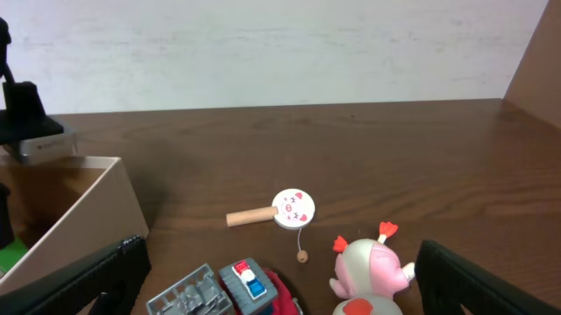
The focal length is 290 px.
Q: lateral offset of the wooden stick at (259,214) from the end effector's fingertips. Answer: Left 0.9 in.
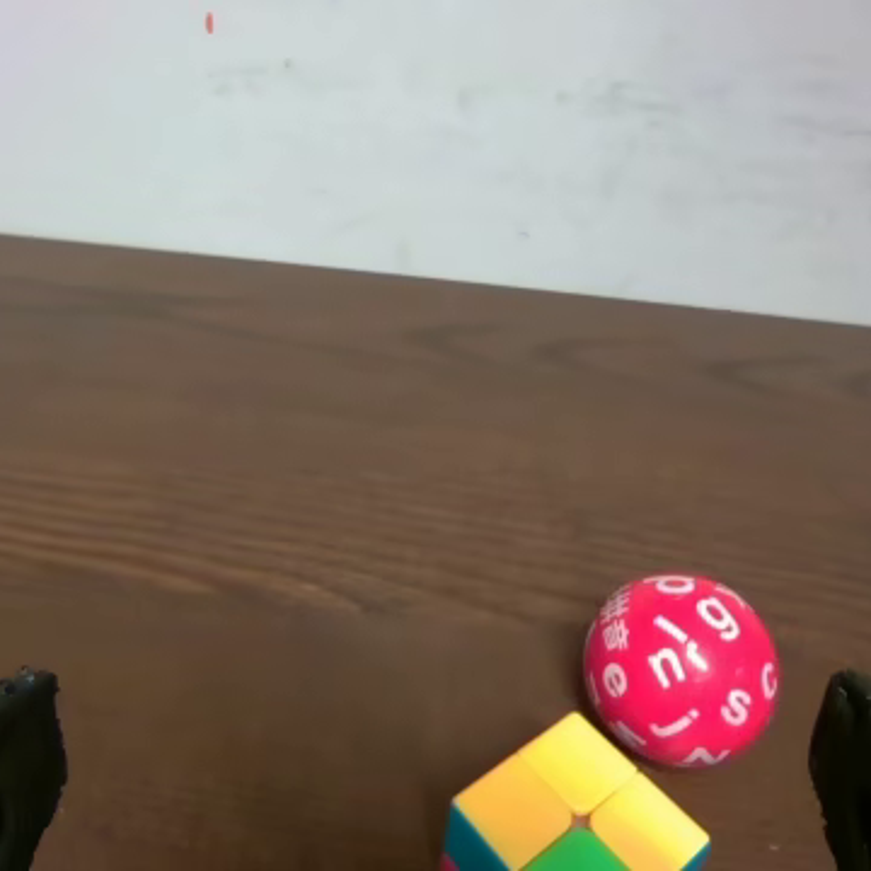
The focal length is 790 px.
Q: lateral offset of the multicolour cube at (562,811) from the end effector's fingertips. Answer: Right 1.4 in.
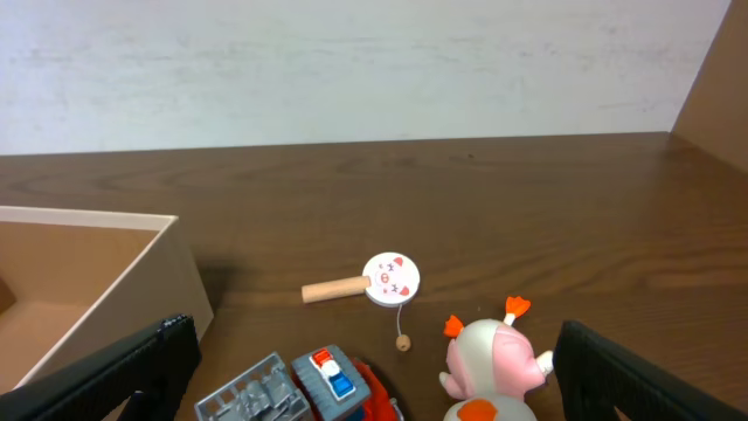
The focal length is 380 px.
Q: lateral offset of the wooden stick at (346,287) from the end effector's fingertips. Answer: Left 0.9 in.
